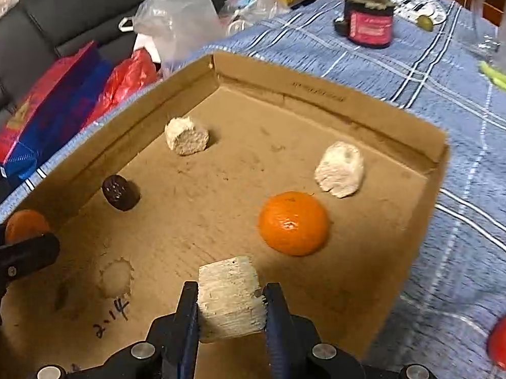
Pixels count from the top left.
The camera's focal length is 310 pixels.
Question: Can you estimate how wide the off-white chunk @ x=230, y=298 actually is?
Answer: I'd put it at 2.3 centimeters.

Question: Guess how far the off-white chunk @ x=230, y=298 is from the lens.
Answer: Depth: 10.3 centimeters.

